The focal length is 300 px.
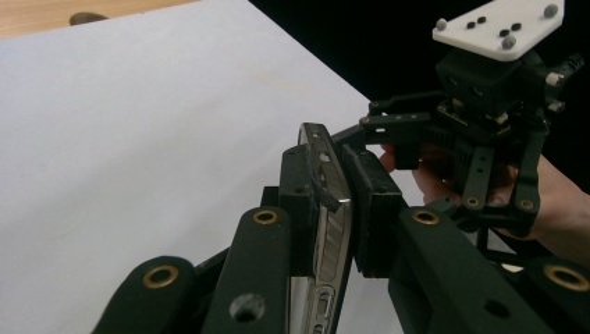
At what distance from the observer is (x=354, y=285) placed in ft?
0.959

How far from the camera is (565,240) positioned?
0.786ft

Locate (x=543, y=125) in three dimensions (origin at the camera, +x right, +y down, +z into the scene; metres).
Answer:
(0.141, -0.023, 0.169)

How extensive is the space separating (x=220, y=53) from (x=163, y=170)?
202 millimetres

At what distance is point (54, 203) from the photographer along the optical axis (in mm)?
218

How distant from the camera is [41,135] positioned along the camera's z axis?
24.1 centimetres

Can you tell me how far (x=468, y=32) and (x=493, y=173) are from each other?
83 mm

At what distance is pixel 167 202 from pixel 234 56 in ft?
0.782

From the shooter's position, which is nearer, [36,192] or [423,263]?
[423,263]

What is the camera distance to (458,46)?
16.9 centimetres

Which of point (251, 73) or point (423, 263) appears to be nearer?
point (423, 263)

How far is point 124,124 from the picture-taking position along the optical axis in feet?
0.918

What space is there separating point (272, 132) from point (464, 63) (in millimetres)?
227

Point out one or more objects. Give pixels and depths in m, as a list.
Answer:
- case (333, 209): 0.079 m

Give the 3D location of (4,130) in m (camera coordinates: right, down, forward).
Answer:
(-0.224, -0.029, 0.232)

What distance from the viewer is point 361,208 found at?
0.082m

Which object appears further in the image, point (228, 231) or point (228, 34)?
point (228, 34)

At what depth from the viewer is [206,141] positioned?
0.311 metres
